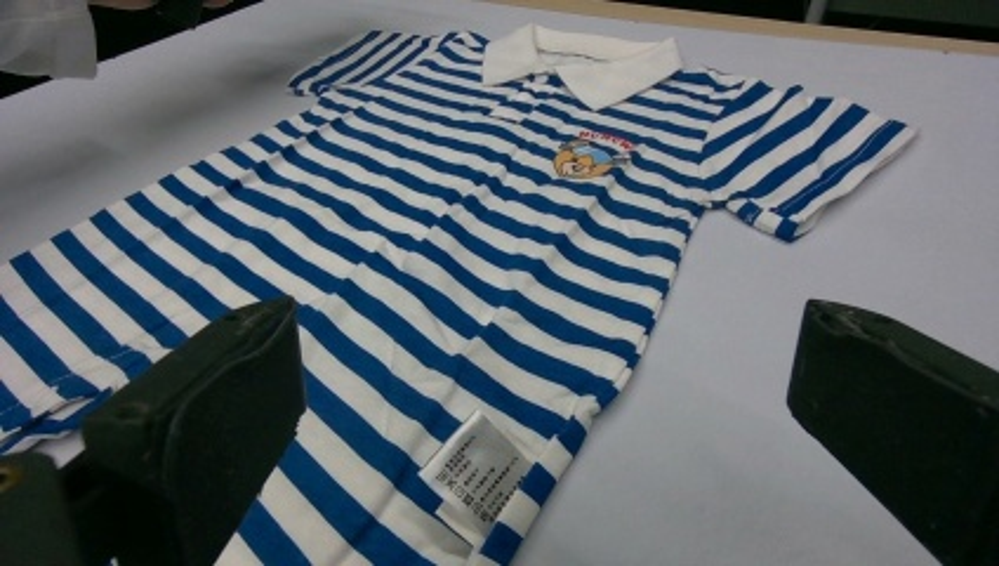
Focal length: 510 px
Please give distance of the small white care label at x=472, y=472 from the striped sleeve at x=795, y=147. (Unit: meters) ~0.229 m
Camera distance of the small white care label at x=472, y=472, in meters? ~0.142 m
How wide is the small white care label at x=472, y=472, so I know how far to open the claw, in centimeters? ~2.7 cm
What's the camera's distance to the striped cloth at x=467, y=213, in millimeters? ~245 mm
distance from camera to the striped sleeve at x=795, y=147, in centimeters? ~25.7 cm
